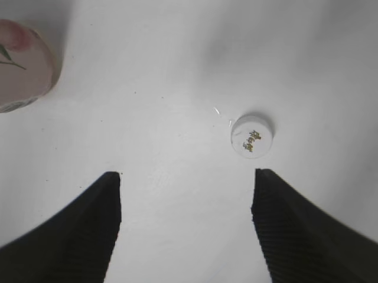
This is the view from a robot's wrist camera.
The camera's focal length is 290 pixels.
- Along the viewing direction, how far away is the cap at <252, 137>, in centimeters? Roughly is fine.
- 20 cm
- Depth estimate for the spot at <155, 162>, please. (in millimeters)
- 238 mm
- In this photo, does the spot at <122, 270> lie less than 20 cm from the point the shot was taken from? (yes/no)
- no
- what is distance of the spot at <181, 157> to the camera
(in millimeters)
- 231 mm
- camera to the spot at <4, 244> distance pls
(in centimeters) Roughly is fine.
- 31 cm
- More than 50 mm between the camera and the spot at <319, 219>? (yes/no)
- yes
